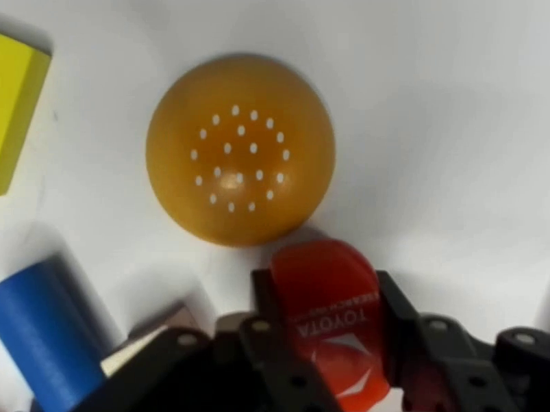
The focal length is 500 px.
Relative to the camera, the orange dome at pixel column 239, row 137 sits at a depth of 16.9 cm.
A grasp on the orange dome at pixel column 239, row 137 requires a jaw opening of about 6.7 cm.
